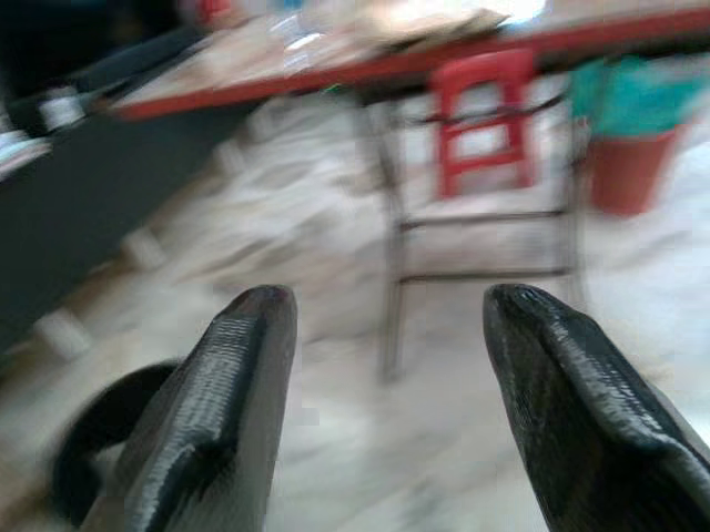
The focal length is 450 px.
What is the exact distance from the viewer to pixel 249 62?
0.567 meters

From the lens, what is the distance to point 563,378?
0.065m

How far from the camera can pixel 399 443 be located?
88.6cm

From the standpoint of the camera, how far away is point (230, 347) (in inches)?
2.66

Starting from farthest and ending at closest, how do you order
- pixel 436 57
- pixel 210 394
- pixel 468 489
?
pixel 468 489 > pixel 436 57 > pixel 210 394

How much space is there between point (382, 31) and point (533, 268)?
0.859 metres

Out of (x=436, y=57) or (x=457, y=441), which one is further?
(x=457, y=441)

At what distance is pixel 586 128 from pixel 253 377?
91.8 centimetres

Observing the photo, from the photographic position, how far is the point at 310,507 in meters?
0.832

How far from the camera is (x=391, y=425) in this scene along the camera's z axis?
916mm

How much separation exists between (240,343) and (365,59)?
0.450 metres

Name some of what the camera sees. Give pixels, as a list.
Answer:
- red stool (488,116)

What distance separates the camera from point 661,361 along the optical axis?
2.943 ft

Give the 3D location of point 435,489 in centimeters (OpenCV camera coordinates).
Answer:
(14.1, 40.2, 81.9)

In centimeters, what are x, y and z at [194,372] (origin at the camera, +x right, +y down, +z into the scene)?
(-2.3, 1.5, 6.3)

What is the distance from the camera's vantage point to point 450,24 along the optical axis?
0.438 m

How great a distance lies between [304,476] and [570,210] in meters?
0.750

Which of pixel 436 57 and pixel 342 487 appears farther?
pixel 342 487
